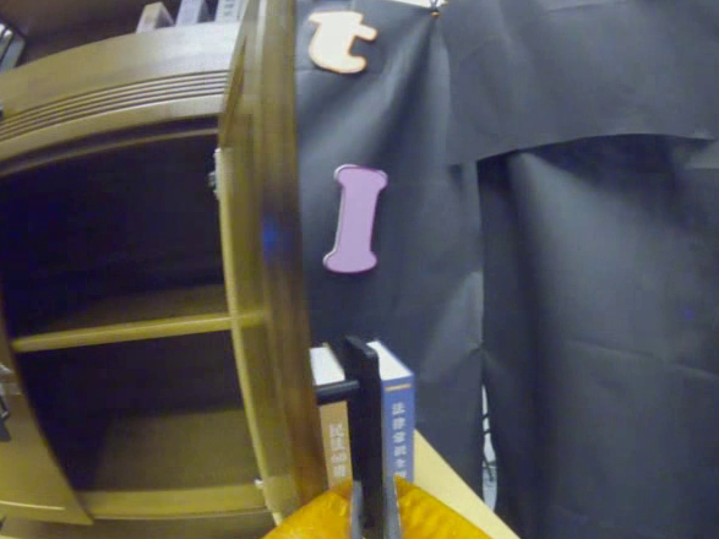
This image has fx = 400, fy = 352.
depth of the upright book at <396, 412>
17.0 centimeters

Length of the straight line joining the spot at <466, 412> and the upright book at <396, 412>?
41.1 centimeters

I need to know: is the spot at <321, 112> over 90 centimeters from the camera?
no

